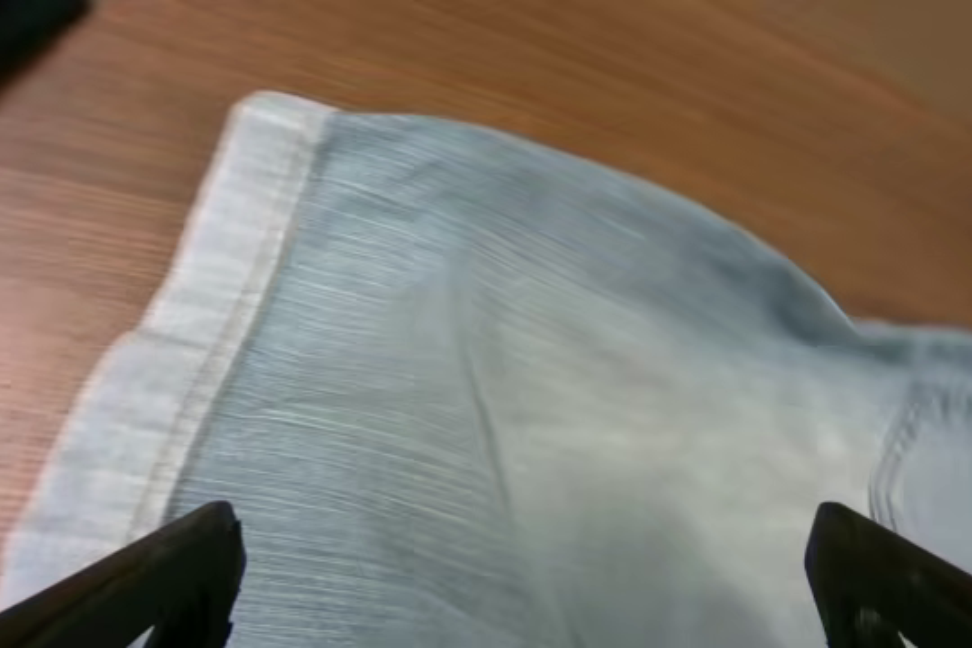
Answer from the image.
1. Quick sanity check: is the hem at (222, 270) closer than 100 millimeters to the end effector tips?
No.
